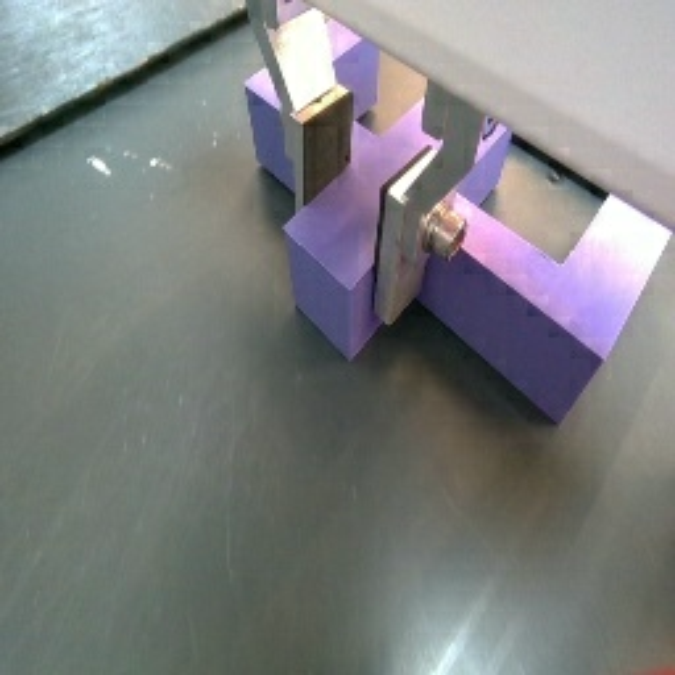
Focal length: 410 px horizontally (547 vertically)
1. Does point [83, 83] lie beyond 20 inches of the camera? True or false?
False
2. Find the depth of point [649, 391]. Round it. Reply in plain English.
The camera's distance to point [649, 391] comes out to 5 inches.
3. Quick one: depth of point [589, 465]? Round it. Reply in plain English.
From where the picture was taken, point [589, 465] is about 5 inches away.
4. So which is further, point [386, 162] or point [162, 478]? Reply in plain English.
Measured from the camera, the farther of point [386, 162] and point [162, 478] is point [386, 162].
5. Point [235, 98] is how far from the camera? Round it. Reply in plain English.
Along the camera's viewing axis, point [235, 98] is 9 inches out.
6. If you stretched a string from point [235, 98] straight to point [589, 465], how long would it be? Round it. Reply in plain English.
The distance separating point [235, 98] and point [589, 465] is roughly 8 inches.
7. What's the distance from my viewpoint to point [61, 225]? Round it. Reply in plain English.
The camera sees point [61, 225] at a depth of 7 inches.
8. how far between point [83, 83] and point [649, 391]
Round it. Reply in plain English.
In the real scene, point [83, 83] and point [649, 391] are separated by 11 inches, point to point.
